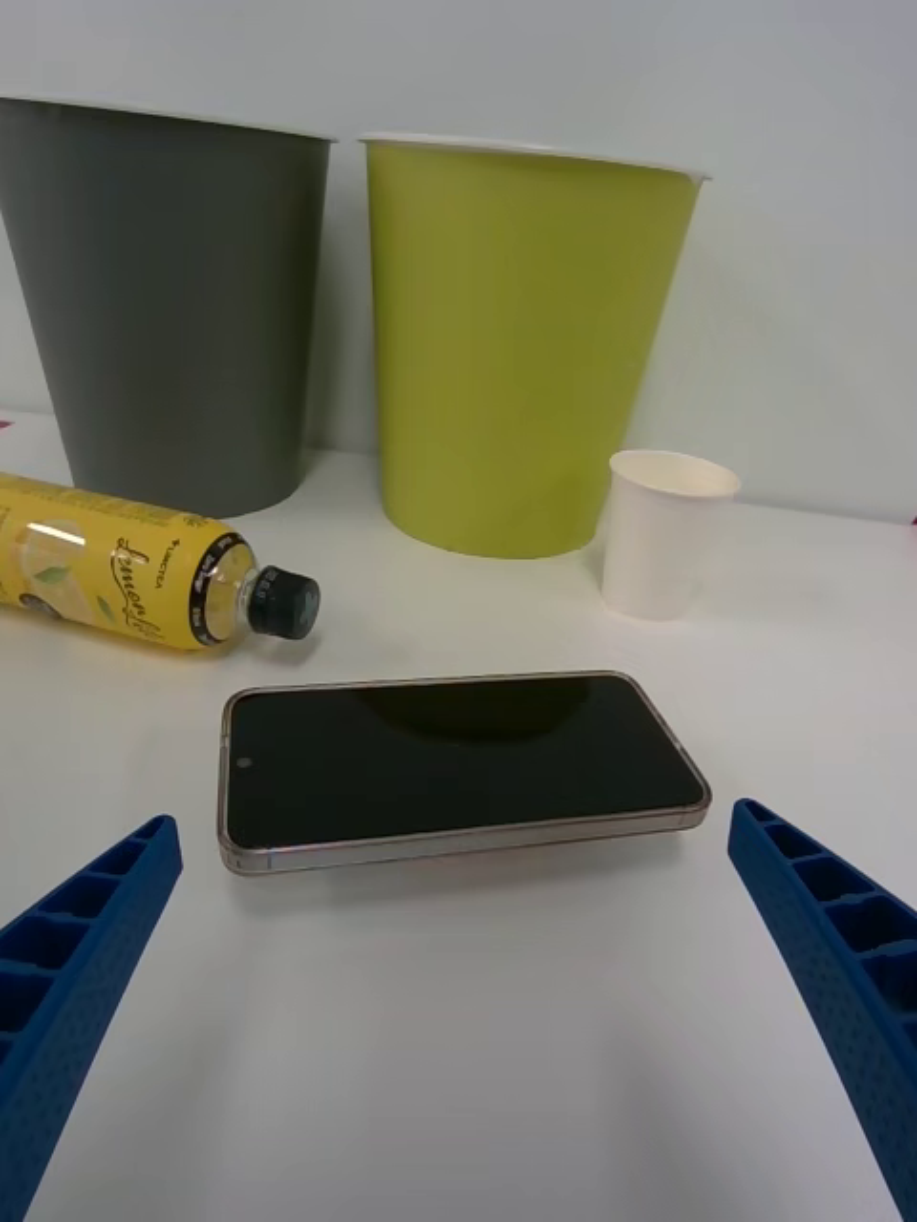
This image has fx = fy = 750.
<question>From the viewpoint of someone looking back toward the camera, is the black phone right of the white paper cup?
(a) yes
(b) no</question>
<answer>(a)</answer>
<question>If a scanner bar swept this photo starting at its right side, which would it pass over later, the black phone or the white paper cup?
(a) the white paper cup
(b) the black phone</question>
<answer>(b)</answer>
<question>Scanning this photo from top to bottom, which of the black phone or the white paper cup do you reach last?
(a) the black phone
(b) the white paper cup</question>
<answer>(a)</answer>
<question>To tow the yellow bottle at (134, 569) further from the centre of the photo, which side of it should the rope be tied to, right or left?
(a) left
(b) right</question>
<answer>(a)</answer>
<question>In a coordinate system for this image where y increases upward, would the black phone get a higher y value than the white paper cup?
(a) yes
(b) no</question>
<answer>(b)</answer>
